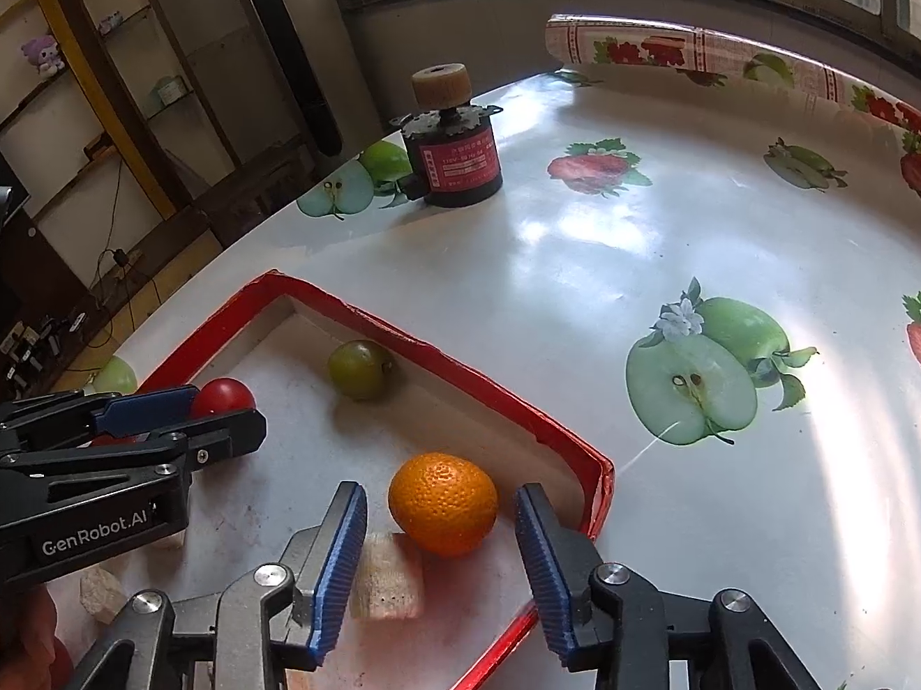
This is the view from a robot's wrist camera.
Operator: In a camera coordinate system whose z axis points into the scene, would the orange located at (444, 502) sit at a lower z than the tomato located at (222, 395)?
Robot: yes
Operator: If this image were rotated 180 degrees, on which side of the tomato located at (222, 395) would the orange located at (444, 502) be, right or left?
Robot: left
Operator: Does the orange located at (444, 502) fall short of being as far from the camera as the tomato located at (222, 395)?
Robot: yes
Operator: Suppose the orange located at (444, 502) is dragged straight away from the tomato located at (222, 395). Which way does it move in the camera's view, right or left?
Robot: right
